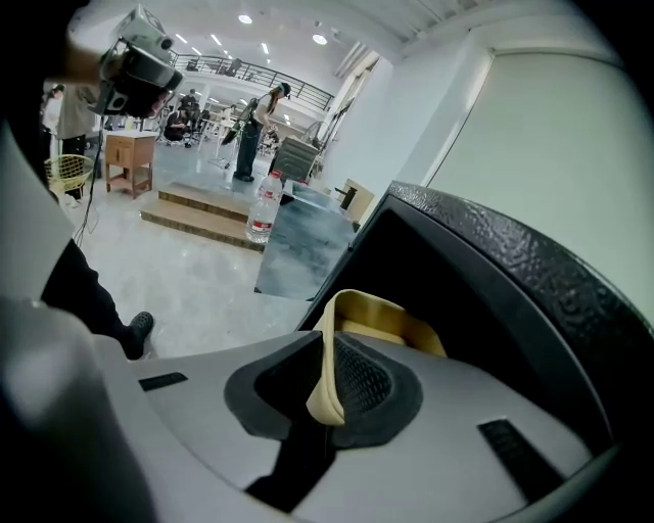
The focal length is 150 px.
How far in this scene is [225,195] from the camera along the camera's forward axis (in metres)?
1.627

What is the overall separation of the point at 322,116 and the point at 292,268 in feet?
18.815

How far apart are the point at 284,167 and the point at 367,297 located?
2.176 m

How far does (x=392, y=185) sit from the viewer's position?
0.610ft

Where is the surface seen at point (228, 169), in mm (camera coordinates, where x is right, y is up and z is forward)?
(-1753, 1567, 2221)

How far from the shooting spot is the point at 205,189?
5.020 ft

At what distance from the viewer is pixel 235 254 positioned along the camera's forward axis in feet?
4.385

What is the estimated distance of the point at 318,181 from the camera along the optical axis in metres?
2.133

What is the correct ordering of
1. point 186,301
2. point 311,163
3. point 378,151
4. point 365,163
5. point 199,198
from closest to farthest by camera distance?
point 186,301, point 378,151, point 365,163, point 199,198, point 311,163

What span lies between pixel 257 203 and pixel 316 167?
62.98 inches

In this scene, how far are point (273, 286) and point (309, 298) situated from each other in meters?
0.345

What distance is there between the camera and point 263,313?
106.0 centimetres

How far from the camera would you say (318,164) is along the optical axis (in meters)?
2.438

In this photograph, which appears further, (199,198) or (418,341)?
(199,198)

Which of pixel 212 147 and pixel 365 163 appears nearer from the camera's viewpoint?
pixel 365 163

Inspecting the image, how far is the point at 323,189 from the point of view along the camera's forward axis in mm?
1919

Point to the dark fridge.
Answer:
(511, 267)

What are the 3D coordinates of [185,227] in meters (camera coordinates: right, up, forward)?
(-1.402, 0.304, 1.187)

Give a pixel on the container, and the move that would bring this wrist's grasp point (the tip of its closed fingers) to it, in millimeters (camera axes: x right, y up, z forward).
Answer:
(393, 317), offset (92, -24, 79)
